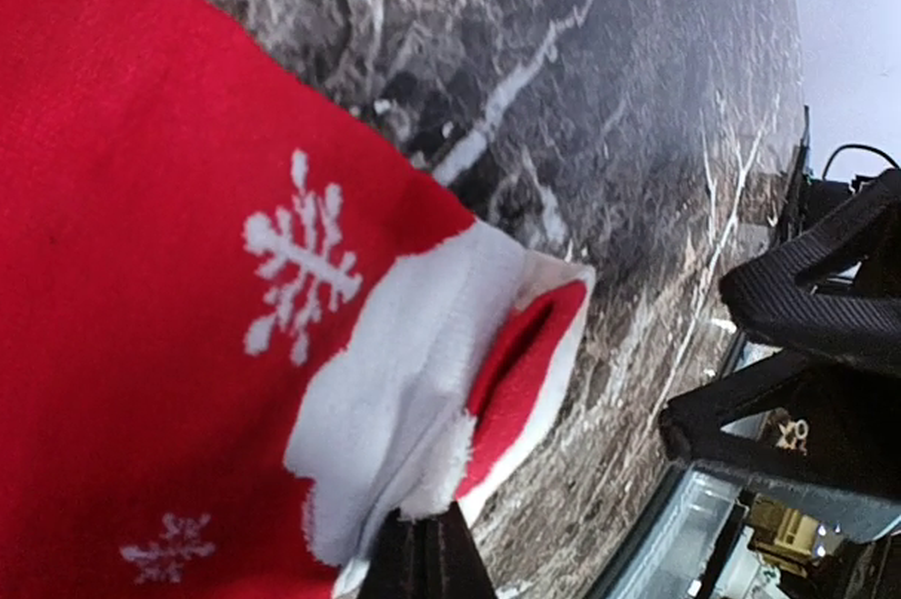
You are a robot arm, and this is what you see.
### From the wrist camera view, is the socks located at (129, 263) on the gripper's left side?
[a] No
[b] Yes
b

